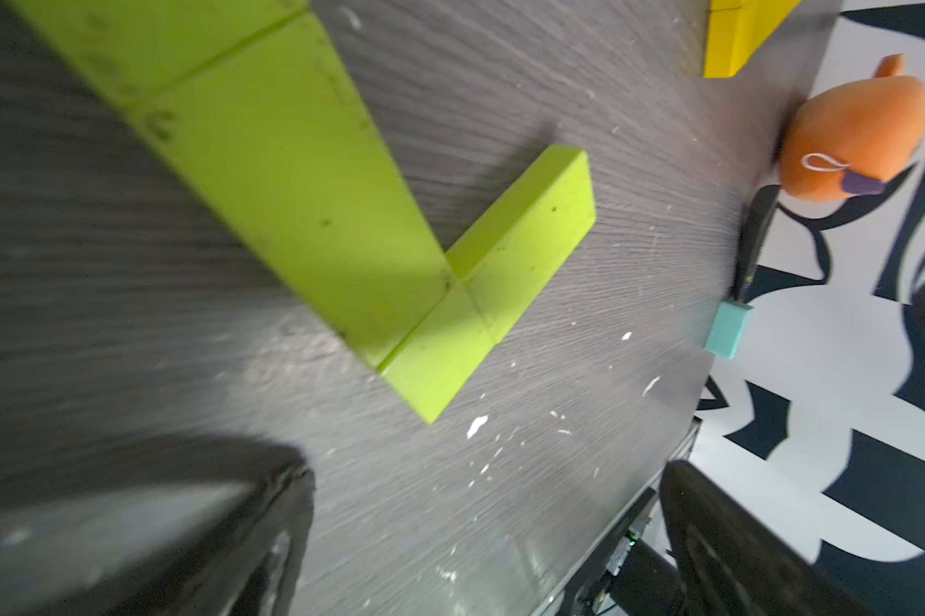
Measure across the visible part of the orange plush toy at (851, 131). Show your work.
Real size ≈ 10.4 cm
Edge pixels: (828, 90), (883, 189)
Apparent size = √((883 - 828)² + (189 - 90)²) = 113 px
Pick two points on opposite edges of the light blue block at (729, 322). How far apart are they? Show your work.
Real size ≈ 6.5 cm
Edge pixels: (717, 355), (737, 302)
Apparent size = √((737 - 717)² + (355 - 302)²) = 57 px
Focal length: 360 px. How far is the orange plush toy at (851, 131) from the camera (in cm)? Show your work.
Distance = focal length · real size / apparent size = 360 · 10.4 / 113 = 33.1 cm
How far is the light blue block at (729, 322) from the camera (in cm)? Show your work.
Distance = focal length · real size / apparent size = 360 · 6.5 / 57 = 41.1 cm
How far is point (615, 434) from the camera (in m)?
0.294
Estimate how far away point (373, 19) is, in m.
0.074
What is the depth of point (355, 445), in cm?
10.6
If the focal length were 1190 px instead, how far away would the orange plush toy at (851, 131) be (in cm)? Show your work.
Distance = focal length · real size / apparent size = 1190 · 10.4 / 113 = 109.5 cm
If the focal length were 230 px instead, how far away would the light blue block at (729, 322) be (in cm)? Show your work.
Distance = focal length · real size / apparent size = 230 · 6.5 / 57 = 26.2 cm
